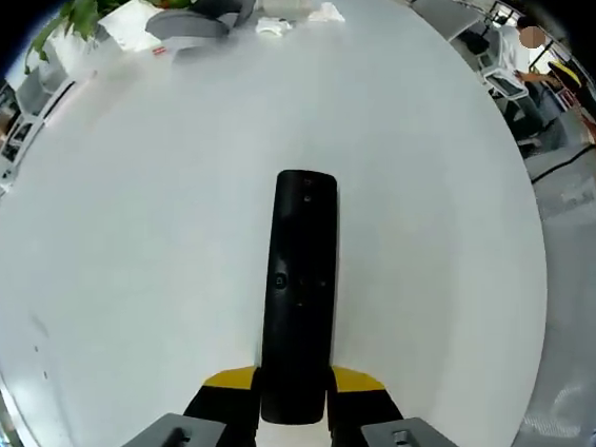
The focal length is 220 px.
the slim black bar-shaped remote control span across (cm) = 3.7
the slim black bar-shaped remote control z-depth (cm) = 12.1
